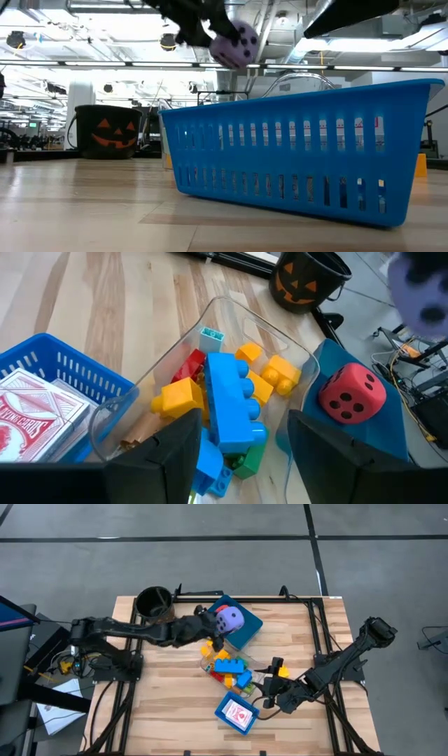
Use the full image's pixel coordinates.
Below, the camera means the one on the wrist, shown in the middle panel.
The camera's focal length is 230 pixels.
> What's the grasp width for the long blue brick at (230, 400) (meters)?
0.061 meters
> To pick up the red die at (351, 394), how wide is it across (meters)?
0.105 meters
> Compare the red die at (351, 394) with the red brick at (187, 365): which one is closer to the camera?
the red brick
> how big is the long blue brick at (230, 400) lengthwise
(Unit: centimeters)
12.9 centimeters
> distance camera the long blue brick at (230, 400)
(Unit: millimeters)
265 millimeters
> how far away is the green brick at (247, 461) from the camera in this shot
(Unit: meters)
0.262 meters
